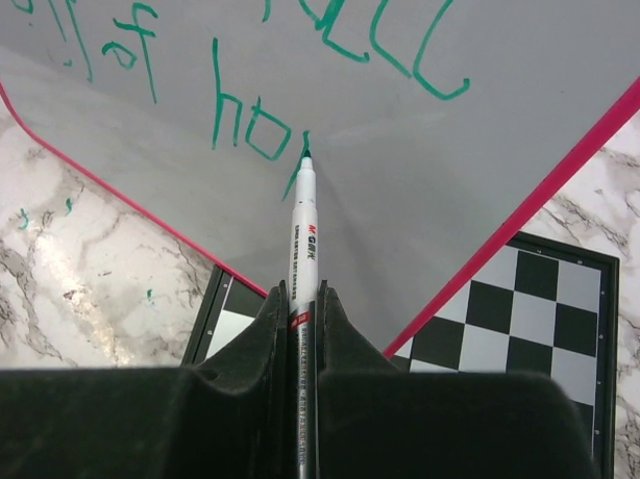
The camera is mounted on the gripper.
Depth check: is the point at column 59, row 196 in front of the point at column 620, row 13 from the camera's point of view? no
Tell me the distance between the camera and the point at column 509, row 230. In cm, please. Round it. 16cm
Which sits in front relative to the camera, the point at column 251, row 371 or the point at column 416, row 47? the point at column 251, row 371
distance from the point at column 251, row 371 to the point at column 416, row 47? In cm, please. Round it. 12cm
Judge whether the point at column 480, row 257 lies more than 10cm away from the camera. yes
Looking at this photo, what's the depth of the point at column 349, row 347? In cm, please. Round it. 9cm
